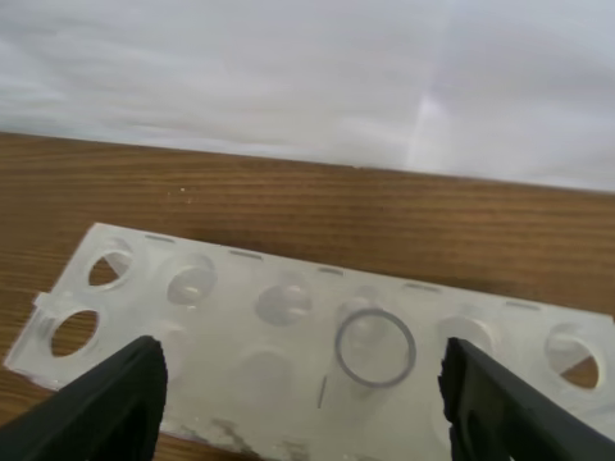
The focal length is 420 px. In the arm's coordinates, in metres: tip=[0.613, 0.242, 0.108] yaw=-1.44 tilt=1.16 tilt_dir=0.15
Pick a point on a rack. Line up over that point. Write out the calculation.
Rack: at (317, 319)
Where the gripper would land: (306, 400)
Gap right in the image ≈ 0.003 m
Gap up in the image ≈ 0.024 m
Image right, in the arm's axes = (cos(yaw), sin(yaw)) = (cos(-1.44), sin(-1.44)) = (0.130, -0.991)
Image up, in the arm's axes = (-sin(yaw), cos(yaw)) = (0.991, 0.130)
Move = gap right · image right + gap up · image up = 0.003 · (0.130, -0.991) + 0.024 · (0.991, 0.130) = (0.024, 0.000) m
New position = tip + move = (0.613, 0.242) + (0.024, 0.000) = (0.637, 0.242) m
Length of the move = √(0.024² + 0.000²) = 0.024 m
Already lined up (within 0.02 m)? 0.024 ≥ 0.02, so no
